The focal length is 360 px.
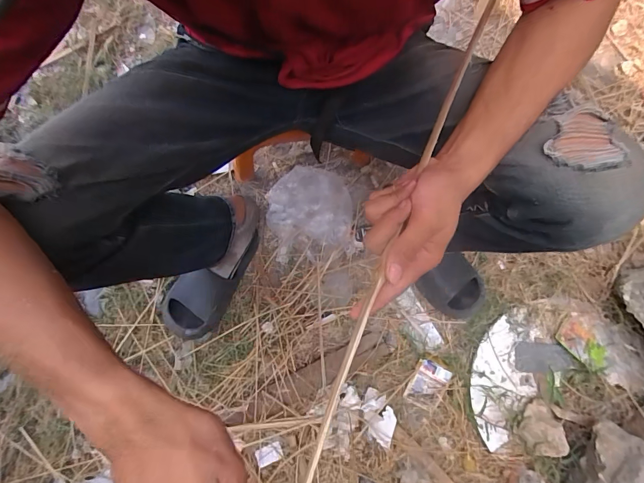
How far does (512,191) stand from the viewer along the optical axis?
1.243 ft

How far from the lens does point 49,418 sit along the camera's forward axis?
2.361 ft

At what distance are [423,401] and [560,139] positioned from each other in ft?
1.936

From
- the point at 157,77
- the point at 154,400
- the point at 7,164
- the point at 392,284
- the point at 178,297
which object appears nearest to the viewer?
the point at 154,400

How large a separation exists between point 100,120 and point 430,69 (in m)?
0.396

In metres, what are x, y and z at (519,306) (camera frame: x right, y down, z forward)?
(0.420, 0.139, 0.770)

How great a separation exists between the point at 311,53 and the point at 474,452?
2.481 ft

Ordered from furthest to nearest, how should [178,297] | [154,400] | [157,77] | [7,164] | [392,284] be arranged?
[178,297], [157,77], [7,164], [392,284], [154,400]

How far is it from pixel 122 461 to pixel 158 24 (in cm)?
101.7

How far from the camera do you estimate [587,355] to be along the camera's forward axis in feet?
2.412

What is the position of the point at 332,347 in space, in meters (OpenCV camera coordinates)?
(0.023, 0.231, 0.793)

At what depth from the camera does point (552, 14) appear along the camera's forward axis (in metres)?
0.343

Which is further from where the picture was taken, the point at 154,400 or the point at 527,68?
the point at 527,68

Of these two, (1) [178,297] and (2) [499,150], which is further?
(1) [178,297]

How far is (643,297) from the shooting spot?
66.7cm

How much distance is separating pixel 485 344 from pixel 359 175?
1.531ft

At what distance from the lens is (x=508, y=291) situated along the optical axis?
2.568ft

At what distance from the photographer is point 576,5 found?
33.6 cm

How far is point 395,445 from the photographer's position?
2.379 feet

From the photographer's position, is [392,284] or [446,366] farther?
[446,366]

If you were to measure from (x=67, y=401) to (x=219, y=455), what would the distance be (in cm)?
11.3

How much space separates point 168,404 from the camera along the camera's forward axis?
10.34 inches

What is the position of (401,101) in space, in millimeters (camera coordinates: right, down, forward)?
(107, -188, 487)
